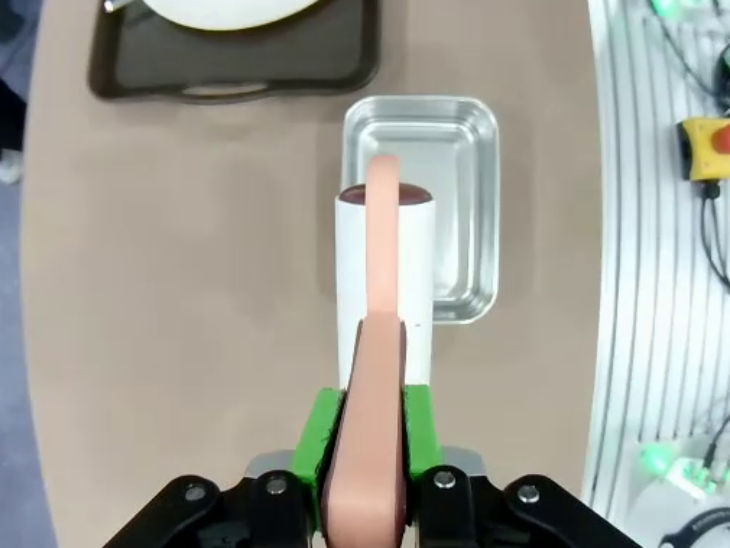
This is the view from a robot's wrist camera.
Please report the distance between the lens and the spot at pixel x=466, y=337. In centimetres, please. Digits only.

47.9

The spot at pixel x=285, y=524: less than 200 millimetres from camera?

Yes.

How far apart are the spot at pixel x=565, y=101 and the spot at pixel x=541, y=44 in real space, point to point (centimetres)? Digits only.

6.3

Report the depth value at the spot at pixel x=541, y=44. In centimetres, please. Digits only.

46.2

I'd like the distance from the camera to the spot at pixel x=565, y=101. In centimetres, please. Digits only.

46.5

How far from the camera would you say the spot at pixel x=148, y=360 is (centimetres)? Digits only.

48.6

